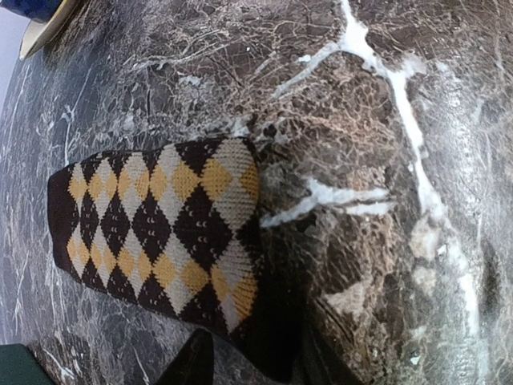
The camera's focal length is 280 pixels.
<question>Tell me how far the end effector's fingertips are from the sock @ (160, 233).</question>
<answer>58 mm</answer>
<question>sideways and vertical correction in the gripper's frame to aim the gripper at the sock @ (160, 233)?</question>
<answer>left by 40 mm, up by 23 mm</answer>
